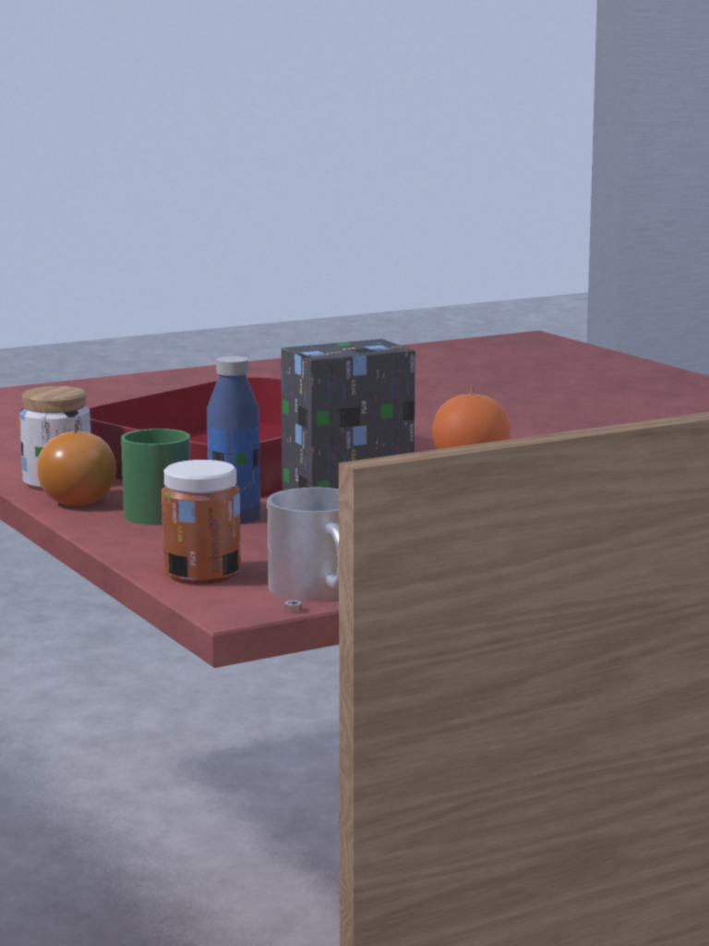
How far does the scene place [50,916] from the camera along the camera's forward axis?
8.374 feet

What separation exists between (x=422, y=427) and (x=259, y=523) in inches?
17.45

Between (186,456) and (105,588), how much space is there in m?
0.179

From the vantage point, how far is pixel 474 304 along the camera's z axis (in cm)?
733.5

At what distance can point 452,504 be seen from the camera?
52.41 inches

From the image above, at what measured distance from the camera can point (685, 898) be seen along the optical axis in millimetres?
1525

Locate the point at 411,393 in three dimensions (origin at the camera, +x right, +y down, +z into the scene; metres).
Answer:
(0.052, -0.073, 1.777)

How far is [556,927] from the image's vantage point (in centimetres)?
146.3

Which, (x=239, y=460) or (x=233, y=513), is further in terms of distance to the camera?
(x=239, y=460)

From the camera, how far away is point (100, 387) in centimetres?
247.2

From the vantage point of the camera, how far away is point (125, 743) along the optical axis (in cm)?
313.1

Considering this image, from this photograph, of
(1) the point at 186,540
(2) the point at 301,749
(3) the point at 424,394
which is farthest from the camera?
(2) the point at 301,749

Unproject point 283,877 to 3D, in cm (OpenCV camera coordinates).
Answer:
(-9.7, 55.7, 266.5)

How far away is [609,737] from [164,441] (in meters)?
0.627

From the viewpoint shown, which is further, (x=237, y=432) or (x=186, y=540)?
(x=237, y=432)

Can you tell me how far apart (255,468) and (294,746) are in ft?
4.404

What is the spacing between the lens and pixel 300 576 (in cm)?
161.9
